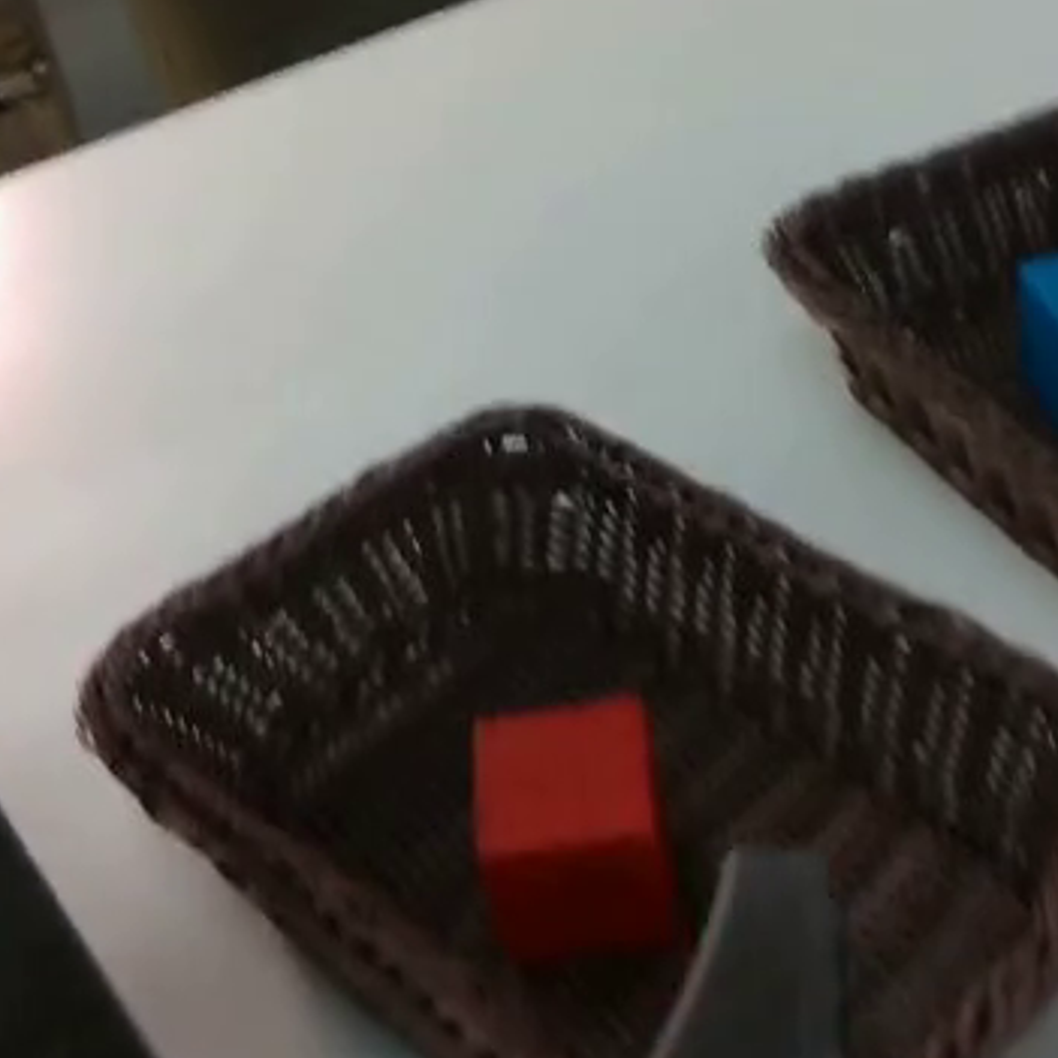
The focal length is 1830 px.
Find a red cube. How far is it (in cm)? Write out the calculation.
Location: (574, 860)
Edges: (551, 708), (588, 949)
Size in the image = sqrt((588 - 551)^2 + (949 - 708)^2) = 244 px
Actual size ≈ 6.6 cm
Distance = focal length * actual size / size in the image = 1830 * 6.6 / 244 = 49.5 cm
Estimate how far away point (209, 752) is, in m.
0.57
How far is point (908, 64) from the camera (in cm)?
95.4
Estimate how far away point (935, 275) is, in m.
0.74
